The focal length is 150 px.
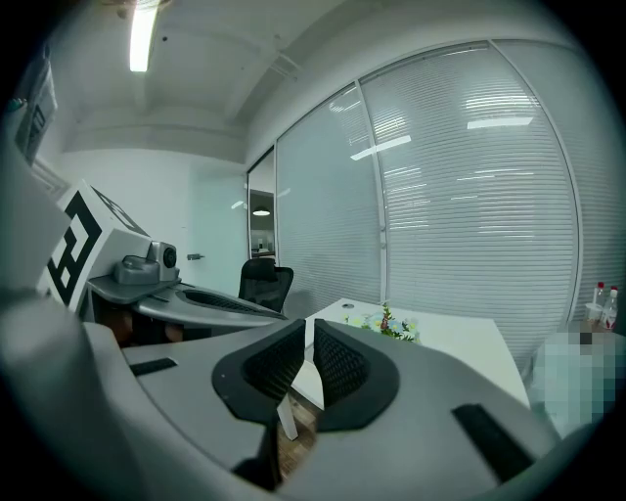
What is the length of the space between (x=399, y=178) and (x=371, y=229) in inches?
13.32

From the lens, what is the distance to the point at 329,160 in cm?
103.8

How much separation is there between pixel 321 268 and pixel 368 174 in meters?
0.752

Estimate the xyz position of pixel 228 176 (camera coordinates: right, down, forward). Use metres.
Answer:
(-1.351, -1.161, 2.032)

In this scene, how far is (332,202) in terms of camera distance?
3.443ft

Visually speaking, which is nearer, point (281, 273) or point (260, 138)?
point (281, 273)

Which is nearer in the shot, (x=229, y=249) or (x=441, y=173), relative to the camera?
(x=441, y=173)

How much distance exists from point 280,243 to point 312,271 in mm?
527

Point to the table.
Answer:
(460, 342)

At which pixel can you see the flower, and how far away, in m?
(392, 323), 0.274 m

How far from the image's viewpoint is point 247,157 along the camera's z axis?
2.130 meters

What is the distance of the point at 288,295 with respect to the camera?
150.3cm

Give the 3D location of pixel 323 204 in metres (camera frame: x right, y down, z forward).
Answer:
(0.076, -0.349, 1.106)

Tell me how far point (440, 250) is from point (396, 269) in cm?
25.6

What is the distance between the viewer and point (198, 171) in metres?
1.714

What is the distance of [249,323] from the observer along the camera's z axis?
8.4cm

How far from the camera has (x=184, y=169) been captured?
157.2 centimetres

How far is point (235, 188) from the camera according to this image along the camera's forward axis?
211.4cm

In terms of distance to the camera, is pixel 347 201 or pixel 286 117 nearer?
pixel 347 201
